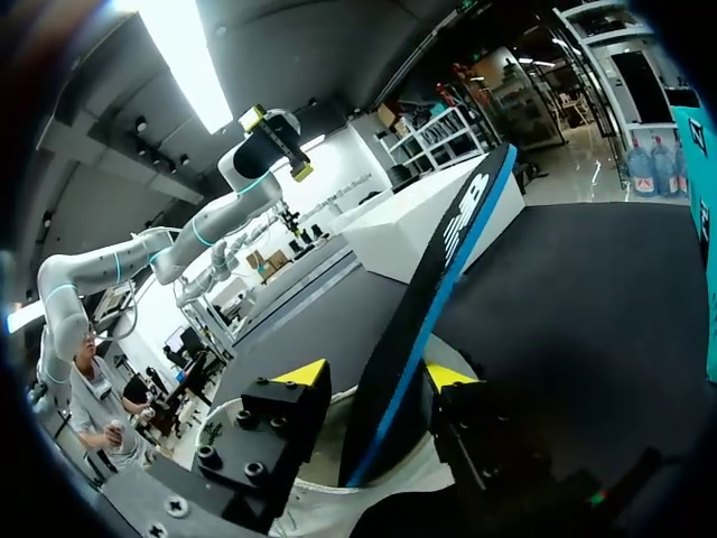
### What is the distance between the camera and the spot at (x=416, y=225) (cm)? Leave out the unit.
33.5

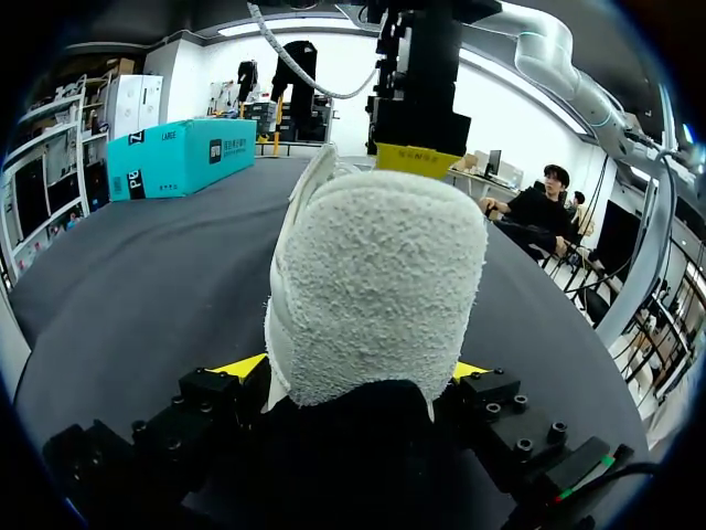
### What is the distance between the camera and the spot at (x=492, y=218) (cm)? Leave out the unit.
144.8

